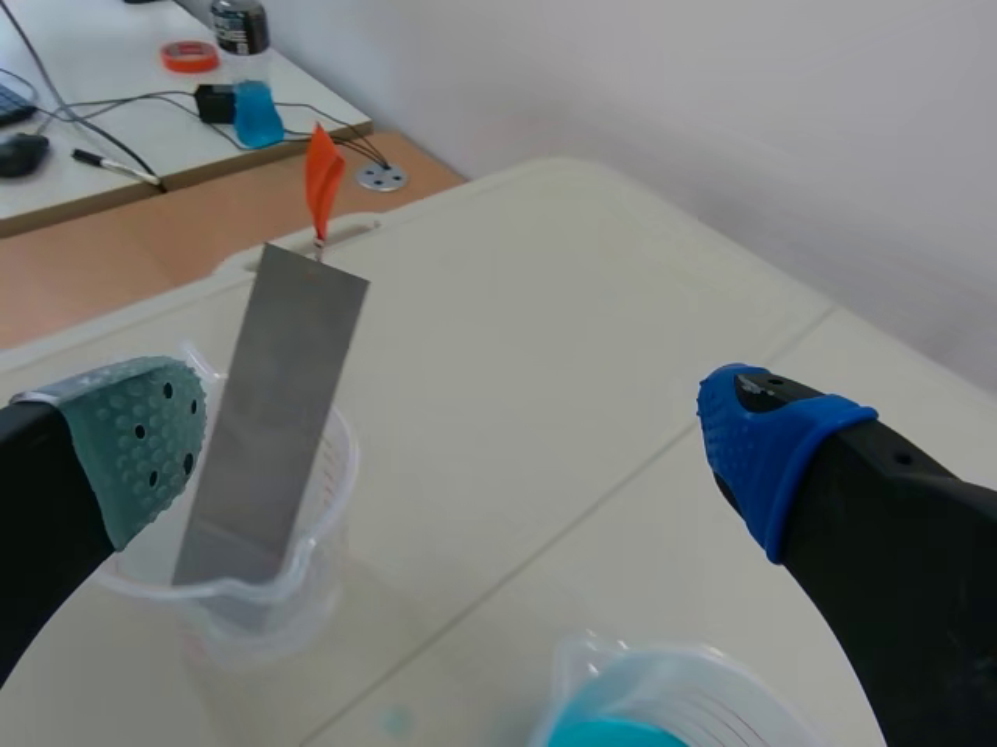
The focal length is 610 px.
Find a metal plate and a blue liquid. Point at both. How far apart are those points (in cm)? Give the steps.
Metal plate: at (376, 178), depth ≈ 90.3 cm
Blue liquid: at (257, 120), depth ≈ 88.2 cm
Gap across the image ≈ 18.7 cm
Depth gap = 90.3 - 88.2 = 2.1 cm
Total distance = √(gap across the image² + depth gap²) = √(18.7² + 2.1²) = 18.8 cm
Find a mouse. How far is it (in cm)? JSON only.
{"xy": [28, 147], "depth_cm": 78.9}
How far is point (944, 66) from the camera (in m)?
0.454
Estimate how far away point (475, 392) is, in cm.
36.1
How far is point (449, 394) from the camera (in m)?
0.358
